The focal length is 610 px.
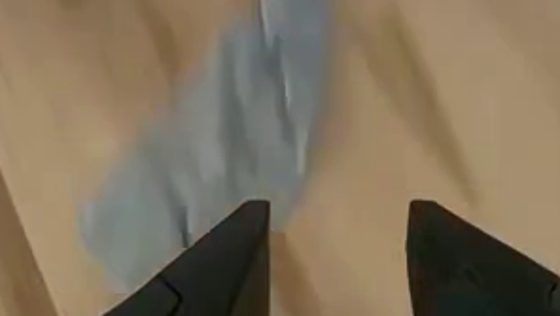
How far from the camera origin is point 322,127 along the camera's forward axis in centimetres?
30.0

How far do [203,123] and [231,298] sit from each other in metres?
0.230

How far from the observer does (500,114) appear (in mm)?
311

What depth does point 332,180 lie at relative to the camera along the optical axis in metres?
0.292

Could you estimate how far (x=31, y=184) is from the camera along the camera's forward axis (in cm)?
28.0

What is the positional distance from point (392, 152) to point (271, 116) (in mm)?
62

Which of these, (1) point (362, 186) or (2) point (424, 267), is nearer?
(2) point (424, 267)

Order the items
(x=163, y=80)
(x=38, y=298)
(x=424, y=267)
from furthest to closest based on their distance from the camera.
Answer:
(x=163, y=80) > (x=38, y=298) > (x=424, y=267)

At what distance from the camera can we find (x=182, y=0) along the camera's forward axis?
31.4 cm

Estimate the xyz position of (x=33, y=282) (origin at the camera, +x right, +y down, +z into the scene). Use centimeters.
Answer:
(-10.6, 5.3, 26.7)

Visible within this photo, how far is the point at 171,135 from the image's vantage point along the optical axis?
29.2 cm

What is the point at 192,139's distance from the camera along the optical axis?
292 mm

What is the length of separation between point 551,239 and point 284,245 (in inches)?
5.05

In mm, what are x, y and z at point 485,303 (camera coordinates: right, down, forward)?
(25, 18, 75)

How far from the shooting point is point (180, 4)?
314 millimetres

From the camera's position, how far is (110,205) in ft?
0.919

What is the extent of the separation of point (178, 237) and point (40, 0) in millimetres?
141

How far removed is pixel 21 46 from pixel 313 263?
176mm

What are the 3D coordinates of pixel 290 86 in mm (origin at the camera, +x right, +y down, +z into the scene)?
(5, -36, 305)

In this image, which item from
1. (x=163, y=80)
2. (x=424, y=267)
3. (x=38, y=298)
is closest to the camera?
(x=424, y=267)

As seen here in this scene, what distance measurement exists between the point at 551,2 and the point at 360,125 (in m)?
0.136

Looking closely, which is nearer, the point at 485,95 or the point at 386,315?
the point at 386,315
